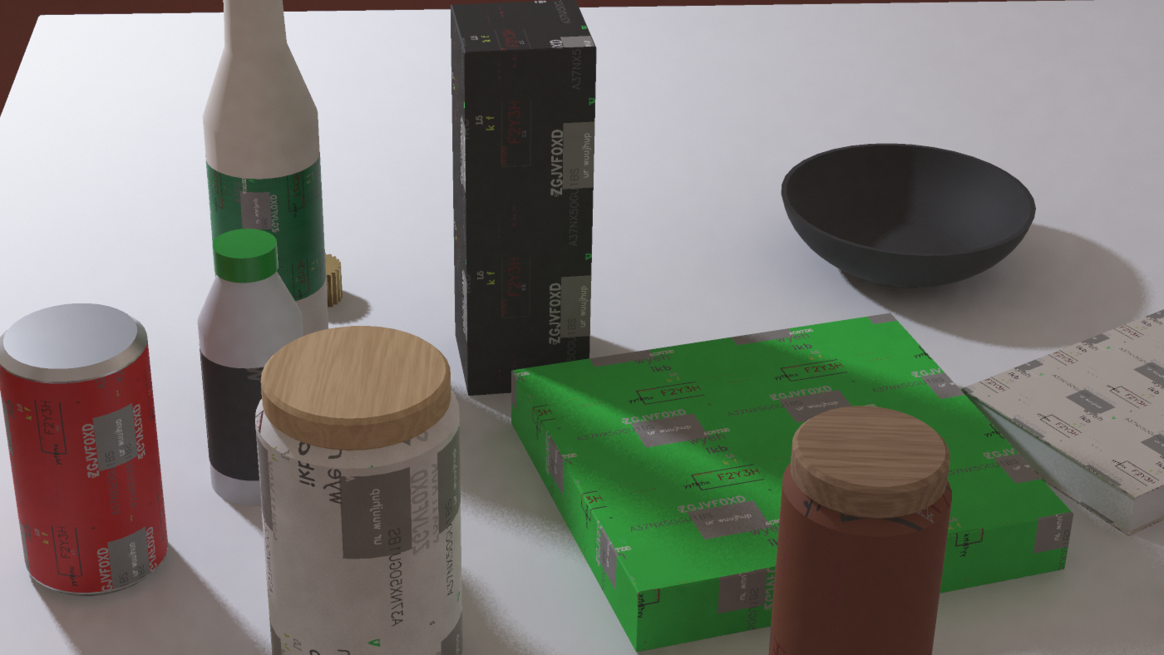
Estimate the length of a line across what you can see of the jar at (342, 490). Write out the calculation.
Real span ≈ 8.1 cm
Edges: (260, 492), (460, 489)
Apparent span = √((460 - 260)² + (492 - 489)²) = 200 px
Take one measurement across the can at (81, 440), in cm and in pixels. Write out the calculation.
Real span ≈ 13.3 cm
Edges: (67, 304), (97, 595)
Apparent span = √((97 - 67)² + (595 - 304)²) = 293 px
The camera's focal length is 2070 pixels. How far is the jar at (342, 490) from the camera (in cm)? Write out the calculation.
Distance = focal length · real span / apparent span = 2070 · 8.1 / 200 = 83.8 cm
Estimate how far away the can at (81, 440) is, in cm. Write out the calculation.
Distance = focal length · real span / apparent span = 2070 · 13.3 / 293 = 94.0 cm
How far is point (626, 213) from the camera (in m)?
1.301
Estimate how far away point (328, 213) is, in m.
1.294
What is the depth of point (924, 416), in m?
1.037
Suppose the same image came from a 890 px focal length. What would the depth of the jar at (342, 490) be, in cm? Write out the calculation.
Distance = focal length · real span / apparent span = 890 · 8.1 / 200 = 36.0 cm
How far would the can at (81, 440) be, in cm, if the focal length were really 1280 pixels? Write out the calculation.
Distance = focal length · real span / apparent span = 1280 · 13.3 / 293 = 58.1 cm
